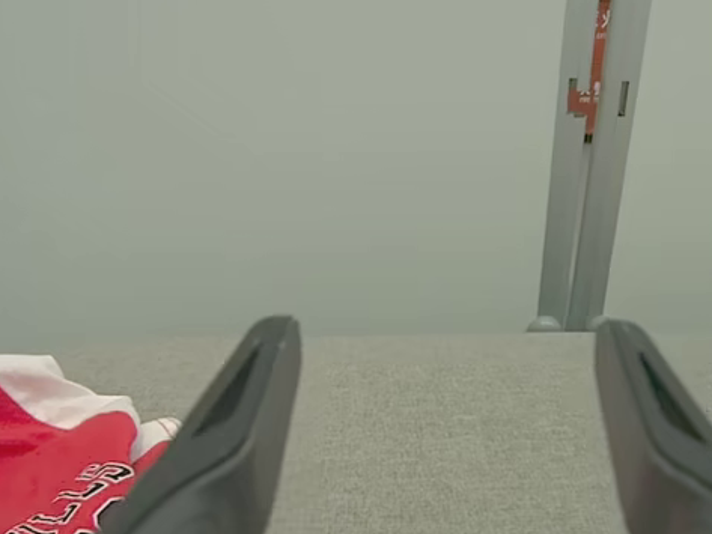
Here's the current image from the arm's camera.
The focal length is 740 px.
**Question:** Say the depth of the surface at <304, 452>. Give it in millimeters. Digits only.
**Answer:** 369

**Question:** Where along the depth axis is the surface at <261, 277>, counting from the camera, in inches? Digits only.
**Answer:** 31.3

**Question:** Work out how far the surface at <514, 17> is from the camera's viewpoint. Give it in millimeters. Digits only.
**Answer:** 696

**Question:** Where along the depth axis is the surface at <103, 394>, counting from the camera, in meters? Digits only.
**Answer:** 0.436

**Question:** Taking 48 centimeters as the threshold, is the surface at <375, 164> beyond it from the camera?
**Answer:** Yep

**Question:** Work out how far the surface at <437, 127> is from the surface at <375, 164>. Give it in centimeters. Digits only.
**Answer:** 7.2

